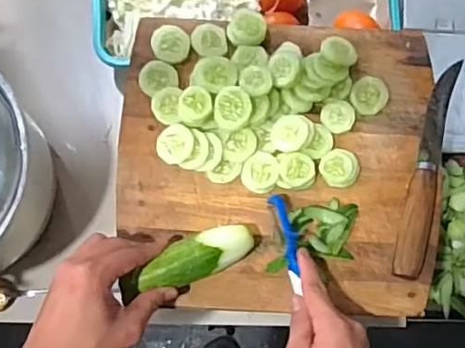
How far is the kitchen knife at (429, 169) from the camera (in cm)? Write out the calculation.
Opposite edges: (451, 64), (404, 278)
Physical size across the view ≈ 20.4 cm
Size in pixels = √((451 − 404)² + (278 − 64)²) = 219 px
Focal length ≈ 550 px
Depth = focal length × physical size ÷ size in pixels = 550 × 20.4 ÷ 219 = 51.2 cm
